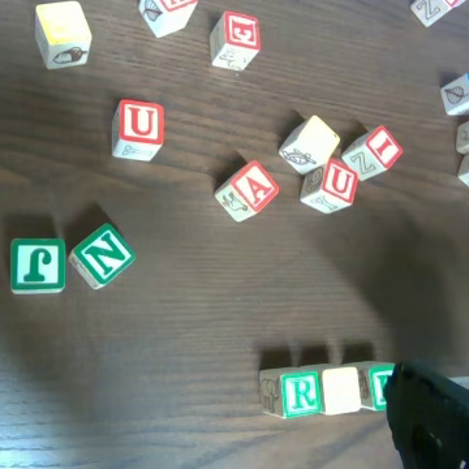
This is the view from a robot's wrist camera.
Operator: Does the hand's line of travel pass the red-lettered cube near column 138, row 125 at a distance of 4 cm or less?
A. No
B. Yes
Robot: B
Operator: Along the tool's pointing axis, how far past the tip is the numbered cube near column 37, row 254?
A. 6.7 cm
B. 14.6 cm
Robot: B
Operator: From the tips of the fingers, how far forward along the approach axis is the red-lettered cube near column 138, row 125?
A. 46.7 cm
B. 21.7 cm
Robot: B
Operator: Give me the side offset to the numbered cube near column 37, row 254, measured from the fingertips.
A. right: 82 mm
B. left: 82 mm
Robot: B
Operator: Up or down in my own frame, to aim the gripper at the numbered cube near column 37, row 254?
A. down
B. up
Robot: A
